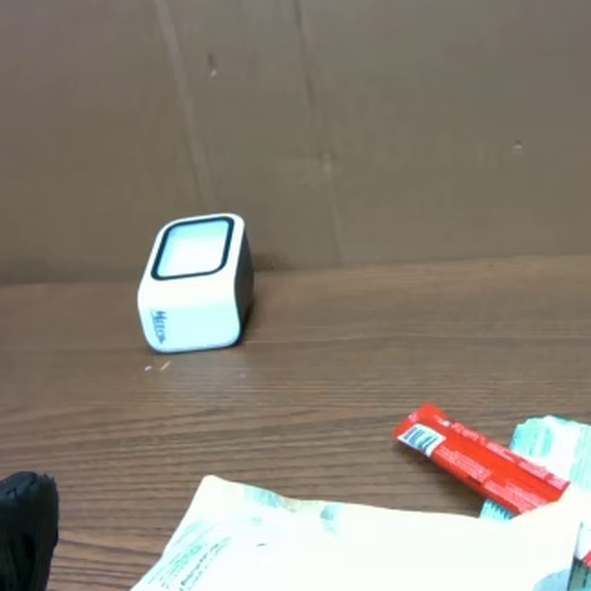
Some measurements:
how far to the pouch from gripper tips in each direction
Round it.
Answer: 1 centimetre to the right, 15 centimetres down, 13 centimetres forward
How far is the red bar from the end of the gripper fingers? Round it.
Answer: ~24 centimetres
